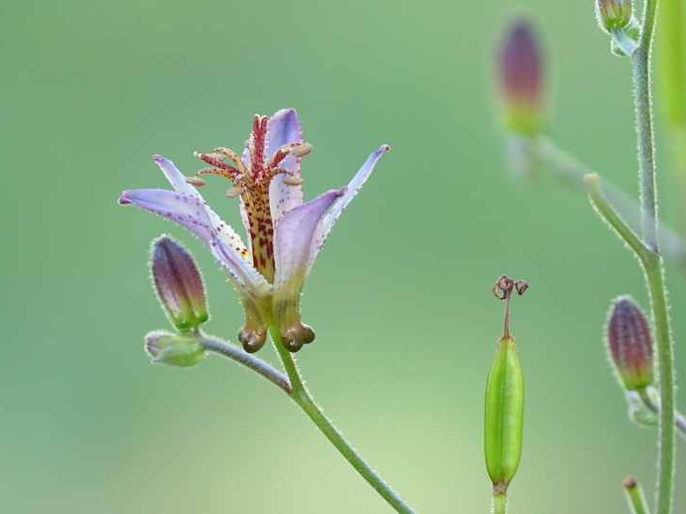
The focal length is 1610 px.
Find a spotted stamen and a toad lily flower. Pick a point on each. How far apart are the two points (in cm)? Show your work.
Spotted stamen: at (255, 186), depth ≈ 23.8 cm
Toad lily flower: at (262, 221), depth ≈ 23.6 cm
Offset across the image ≈ 0.5 cm
Depth offset = 23.8 - 23.6 = 0.2 cm
Straight-line distance = √(offset across the image² + depth offset²) = √(0.5² + 0.2²) = 0.5 cm
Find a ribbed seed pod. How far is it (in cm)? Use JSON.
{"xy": [504, 418], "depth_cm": 18.9}
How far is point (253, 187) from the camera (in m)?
0.238
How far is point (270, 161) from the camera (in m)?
0.239
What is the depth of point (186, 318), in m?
0.215
